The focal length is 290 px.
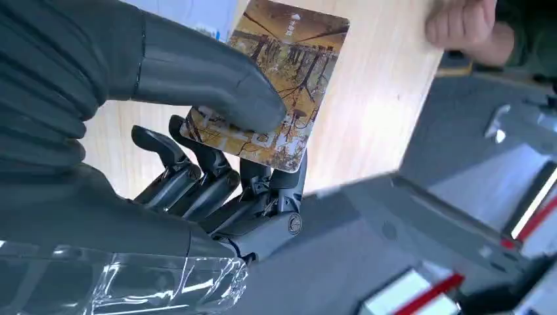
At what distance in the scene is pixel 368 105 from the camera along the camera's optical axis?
0.46m

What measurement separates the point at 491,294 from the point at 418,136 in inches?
55.20

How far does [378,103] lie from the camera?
18.41 inches

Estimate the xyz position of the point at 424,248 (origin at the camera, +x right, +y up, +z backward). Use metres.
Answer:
(0.637, -0.389, -1.234)

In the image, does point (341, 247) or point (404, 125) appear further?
point (341, 247)

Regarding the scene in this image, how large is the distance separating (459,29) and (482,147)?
3.38 meters

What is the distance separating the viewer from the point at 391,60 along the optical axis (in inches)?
17.21

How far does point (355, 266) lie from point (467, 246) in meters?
1.68

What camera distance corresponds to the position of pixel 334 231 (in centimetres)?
213.2

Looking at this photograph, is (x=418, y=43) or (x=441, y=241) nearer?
(x=418, y=43)

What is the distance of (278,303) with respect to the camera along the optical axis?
86.08 inches

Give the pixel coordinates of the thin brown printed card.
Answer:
(276, 79)

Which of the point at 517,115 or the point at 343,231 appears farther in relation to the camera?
the point at 517,115

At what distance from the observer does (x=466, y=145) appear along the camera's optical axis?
283.9cm

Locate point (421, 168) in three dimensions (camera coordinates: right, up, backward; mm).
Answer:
(1252, -75, -2489)

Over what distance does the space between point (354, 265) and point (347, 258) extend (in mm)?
231

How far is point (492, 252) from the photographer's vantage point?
108.6 cm

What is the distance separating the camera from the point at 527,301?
86.0cm
